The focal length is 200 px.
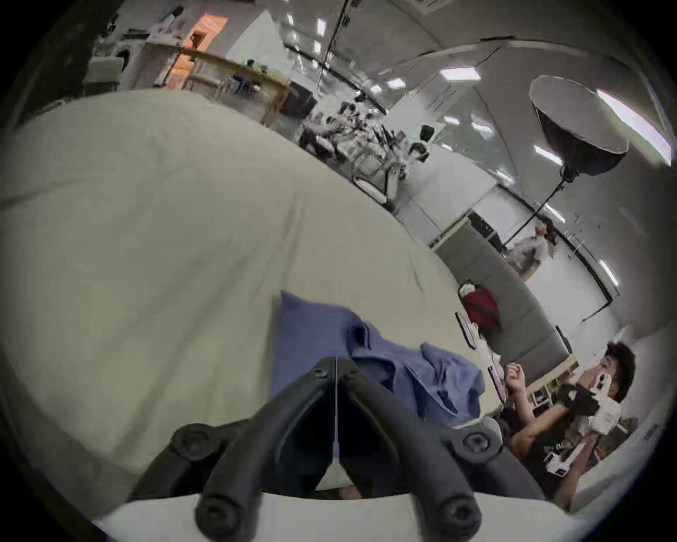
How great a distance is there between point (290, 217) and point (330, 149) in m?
3.607

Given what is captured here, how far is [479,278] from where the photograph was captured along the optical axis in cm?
100.6

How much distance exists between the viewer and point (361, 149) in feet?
12.793

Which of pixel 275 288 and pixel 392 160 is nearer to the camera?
pixel 275 288

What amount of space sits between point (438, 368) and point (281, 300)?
0.250 meters

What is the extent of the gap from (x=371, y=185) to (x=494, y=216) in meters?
6.253

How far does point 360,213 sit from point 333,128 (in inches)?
133.52

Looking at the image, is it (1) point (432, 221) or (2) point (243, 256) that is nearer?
(2) point (243, 256)

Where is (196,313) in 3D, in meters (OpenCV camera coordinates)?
(-0.117, 0.034, 0.136)

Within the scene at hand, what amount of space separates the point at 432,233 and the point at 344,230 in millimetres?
2810

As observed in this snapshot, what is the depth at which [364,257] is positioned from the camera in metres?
0.442

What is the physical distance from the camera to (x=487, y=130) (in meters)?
5.031

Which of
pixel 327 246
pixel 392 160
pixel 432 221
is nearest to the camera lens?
pixel 327 246

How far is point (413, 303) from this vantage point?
458 millimetres

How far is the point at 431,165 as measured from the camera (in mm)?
3097

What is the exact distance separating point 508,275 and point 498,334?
1.106 ft

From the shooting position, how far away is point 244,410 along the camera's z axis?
113mm

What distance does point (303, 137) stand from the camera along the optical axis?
3.045m

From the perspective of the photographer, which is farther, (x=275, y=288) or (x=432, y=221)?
(x=432, y=221)

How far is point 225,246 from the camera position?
0.203 m

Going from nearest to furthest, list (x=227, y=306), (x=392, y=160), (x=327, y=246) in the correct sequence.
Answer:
(x=227, y=306) < (x=327, y=246) < (x=392, y=160)

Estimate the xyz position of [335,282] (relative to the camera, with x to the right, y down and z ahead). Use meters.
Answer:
(-0.005, 0.016, 0.300)

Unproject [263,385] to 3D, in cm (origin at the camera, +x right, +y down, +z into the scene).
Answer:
(-6.0, 9.0, 13.6)
